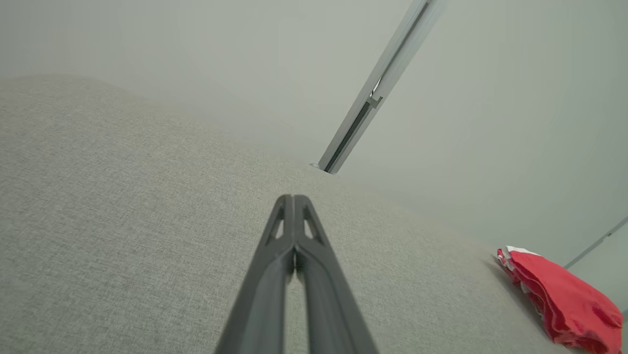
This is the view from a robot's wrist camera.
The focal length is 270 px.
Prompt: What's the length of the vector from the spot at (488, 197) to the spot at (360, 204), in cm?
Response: 71.0 cm

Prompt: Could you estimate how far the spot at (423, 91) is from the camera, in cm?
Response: 76.3 cm

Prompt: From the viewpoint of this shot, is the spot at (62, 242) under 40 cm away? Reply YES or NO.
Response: YES

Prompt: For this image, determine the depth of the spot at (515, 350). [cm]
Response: 32.1 cm

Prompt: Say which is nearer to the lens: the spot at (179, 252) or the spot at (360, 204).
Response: the spot at (179, 252)

